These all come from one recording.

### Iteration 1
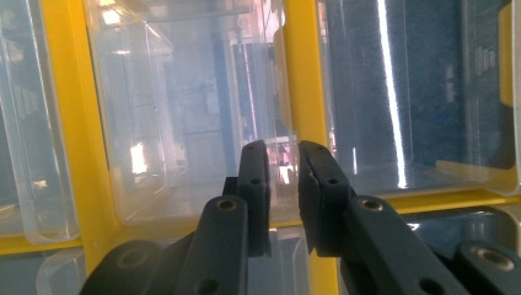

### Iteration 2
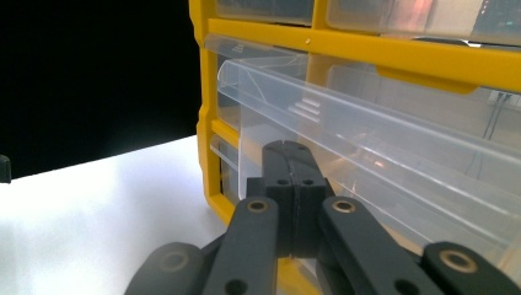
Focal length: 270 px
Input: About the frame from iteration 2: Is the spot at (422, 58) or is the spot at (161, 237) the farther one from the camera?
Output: Between the spot at (422, 58) and the spot at (161, 237), the one lying at greater depth is the spot at (161, 237).
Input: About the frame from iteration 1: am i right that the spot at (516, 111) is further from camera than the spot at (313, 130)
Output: yes
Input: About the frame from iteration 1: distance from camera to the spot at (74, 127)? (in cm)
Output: Along the camera's viewing axis, the spot at (74, 127) is 8.4 cm out.
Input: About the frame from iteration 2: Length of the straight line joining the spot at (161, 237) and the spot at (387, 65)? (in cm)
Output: Straight-line distance, the spot at (161, 237) to the spot at (387, 65): 27.0 cm.
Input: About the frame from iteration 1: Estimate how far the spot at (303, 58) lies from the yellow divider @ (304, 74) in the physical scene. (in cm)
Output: The straight-line distance between the yellow divider @ (304, 74) and the spot at (303, 58) is 0.5 cm.
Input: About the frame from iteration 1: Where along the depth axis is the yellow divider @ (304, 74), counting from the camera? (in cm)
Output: The yellow divider @ (304, 74) is at a depth of 8.5 cm.
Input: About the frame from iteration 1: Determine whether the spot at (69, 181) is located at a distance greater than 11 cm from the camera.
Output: no
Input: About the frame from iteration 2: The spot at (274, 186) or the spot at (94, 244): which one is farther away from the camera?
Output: Of the spot at (274, 186) and the spot at (94, 244), the more distant from the viewpoint is the spot at (94, 244).
